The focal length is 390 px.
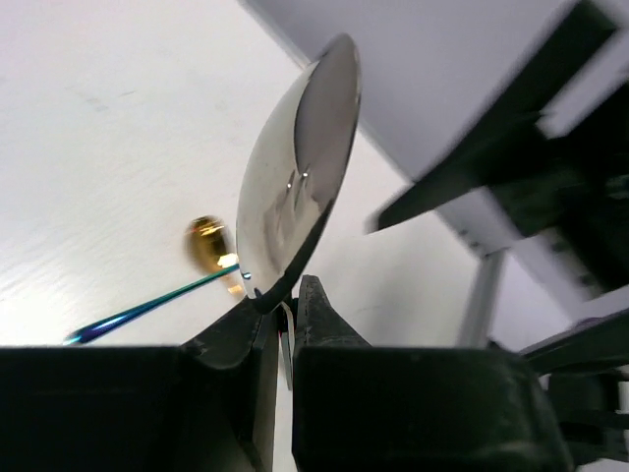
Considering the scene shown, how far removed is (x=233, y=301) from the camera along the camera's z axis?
0.344m

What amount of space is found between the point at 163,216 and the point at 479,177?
10.06 inches

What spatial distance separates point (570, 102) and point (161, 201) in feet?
1.609

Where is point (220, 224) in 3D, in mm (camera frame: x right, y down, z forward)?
(-78, -13, 346)

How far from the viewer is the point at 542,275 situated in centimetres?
64.9

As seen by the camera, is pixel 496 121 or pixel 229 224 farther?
pixel 229 224

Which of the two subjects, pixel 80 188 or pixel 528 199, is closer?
pixel 528 199

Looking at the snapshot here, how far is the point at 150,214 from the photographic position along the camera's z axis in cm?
33.1

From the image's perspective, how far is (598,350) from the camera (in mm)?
141

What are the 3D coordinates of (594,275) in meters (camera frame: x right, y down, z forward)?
(0.141, 0.018, 0.187)

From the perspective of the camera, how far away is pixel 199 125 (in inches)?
15.52

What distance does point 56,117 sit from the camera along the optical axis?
1.039 feet

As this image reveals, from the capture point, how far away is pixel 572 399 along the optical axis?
373 millimetres

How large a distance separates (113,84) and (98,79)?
12 millimetres

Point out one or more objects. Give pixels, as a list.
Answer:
- silver bowl (295,177)

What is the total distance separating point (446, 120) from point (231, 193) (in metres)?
0.346

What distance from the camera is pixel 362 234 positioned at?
469 mm

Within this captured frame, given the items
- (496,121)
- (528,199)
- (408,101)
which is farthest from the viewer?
(408,101)
